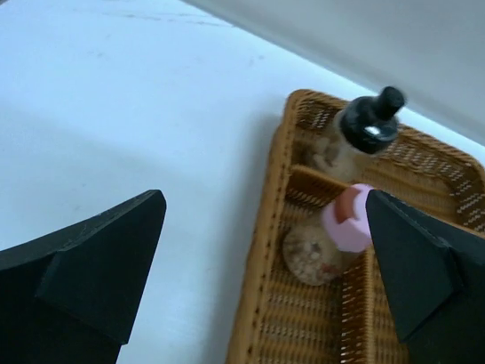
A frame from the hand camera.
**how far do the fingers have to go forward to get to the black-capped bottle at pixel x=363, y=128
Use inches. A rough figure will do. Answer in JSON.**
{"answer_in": 6}

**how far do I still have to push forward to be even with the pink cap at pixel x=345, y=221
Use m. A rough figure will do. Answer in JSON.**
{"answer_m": 0.05}

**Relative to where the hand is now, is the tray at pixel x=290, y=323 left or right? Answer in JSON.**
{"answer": "right"}

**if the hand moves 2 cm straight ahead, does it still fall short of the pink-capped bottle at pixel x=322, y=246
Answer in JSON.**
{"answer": true}

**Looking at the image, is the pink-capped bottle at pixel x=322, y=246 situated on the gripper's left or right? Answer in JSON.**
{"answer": "right"}

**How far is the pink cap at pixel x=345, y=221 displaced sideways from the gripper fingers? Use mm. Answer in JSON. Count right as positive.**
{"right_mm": 59}

